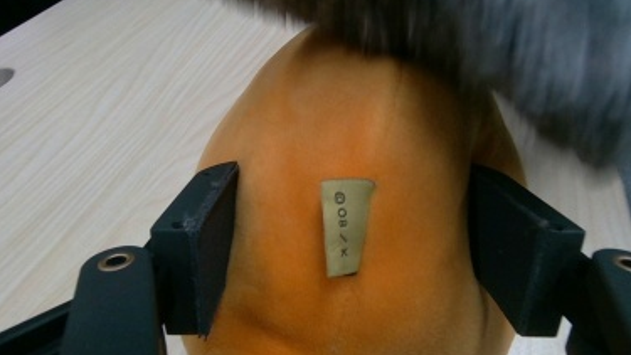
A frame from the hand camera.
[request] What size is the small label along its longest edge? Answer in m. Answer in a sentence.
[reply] The object referred to as the small label is roughly 0.020 m long.
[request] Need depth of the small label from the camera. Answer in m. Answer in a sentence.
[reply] Measured from the camera, the small label is 0.075 m away.
